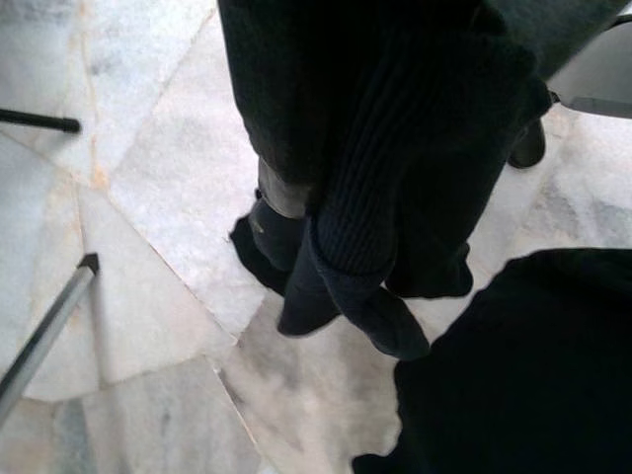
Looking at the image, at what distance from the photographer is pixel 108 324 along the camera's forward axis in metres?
0.624

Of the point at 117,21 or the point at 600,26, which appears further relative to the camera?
the point at 117,21

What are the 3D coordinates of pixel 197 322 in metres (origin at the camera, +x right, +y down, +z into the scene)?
(-0.188, 0.124, 0.615)

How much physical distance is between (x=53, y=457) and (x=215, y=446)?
0.270 metres

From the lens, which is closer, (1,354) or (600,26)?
(600,26)

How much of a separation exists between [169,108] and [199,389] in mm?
450

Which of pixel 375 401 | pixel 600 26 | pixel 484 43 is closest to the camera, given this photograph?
pixel 484 43

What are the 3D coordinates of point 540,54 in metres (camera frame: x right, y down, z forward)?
(0.063, -0.053, 0.110)

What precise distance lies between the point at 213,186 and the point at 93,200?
0.200 meters

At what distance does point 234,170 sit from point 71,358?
40.3 cm

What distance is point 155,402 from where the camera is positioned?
0.617m

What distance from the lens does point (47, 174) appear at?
0.632 metres

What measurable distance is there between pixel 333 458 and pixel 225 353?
231 millimetres

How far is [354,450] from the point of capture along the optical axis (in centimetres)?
59.4

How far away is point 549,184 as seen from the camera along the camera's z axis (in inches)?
22.92

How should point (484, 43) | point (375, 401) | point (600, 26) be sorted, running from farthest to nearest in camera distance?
point (375, 401), point (600, 26), point (484, 43)

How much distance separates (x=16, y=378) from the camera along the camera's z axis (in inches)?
17.65

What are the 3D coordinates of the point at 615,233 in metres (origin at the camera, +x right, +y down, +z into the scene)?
(0.440, -0.015, 0.572)

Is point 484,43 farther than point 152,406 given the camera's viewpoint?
No

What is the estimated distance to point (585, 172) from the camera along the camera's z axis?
580 millimetres

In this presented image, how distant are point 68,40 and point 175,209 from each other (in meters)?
0.336

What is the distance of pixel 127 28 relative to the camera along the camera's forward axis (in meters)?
0.634

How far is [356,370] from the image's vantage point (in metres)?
0.597
